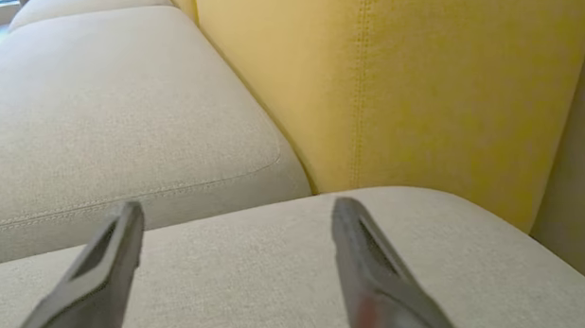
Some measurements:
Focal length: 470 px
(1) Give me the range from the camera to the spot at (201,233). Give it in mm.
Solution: about 400 mm
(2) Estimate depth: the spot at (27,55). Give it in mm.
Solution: about 935 mm
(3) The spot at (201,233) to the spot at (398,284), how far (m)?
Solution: about 0.332 m
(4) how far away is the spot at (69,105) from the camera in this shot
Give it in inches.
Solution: about 26.1 in
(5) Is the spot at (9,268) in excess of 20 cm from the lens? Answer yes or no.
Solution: yes
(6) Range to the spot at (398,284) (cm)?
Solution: about 8.6 cm
